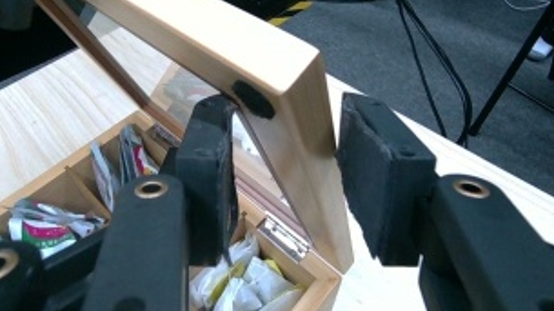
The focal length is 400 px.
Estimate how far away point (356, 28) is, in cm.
159.8
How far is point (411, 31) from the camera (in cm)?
157.1
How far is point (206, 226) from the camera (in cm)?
7.6
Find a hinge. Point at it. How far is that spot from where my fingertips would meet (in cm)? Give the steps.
Where the fingertips would meet: pixel (282, 127), depth ≈ 11.2 cm
Hinge: pixel (277, 231), depth ≈ 28.0 cm
Forward = object depth − fingertip depth = 28.0 − 11.2 = 16.8 cm
Right of the fingertips ≈ 1.0 cm
Down from the fingertips ≈ 8.6 cm
Total distance = √(forward² + right² + down²) = √(16.8² + 1.0² + 8.6²) = 18.9 cm
